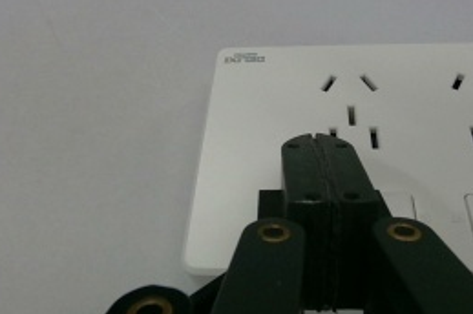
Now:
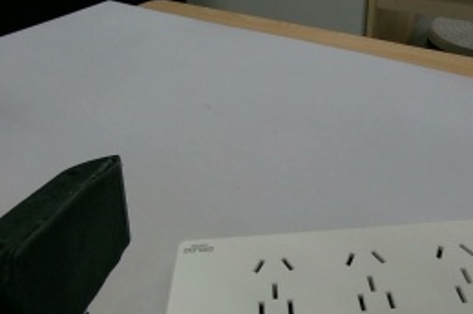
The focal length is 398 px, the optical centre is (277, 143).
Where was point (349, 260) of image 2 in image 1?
[457, 82]
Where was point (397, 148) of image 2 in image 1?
out of view
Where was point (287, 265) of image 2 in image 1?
[368, 84]
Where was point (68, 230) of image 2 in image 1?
on the gripper
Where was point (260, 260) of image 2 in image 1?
[330, 76]
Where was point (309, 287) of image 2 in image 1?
[400, 113]
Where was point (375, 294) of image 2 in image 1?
out of view
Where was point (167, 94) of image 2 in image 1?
out of view
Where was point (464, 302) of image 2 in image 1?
out of view
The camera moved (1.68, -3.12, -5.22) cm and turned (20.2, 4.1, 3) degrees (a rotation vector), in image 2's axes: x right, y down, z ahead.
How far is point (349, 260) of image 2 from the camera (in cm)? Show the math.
Same point in image 1: (457, 82)
Lens distortion: small
With the camera's turn undone = (457, 82) rotated by (-20.2, -4.1, -3) degrees = (425, 215)
Parallax in x = 425 - 349 = 76 px
Pixels from centre = 425 - 277 = 148 px
Depth = (focal length · move right - pixels from centre · move ahead) / parallax = (398 · 1.68 - 148 · (-5.22)) / 76 = (668.64 - (-772.56)) / 76 = 1441.2 / 76 = 19.0 cm
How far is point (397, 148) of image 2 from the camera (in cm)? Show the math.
Same point in image 1: out of view, so can't triangulate
Depth by eye ≈ 29.8 cm
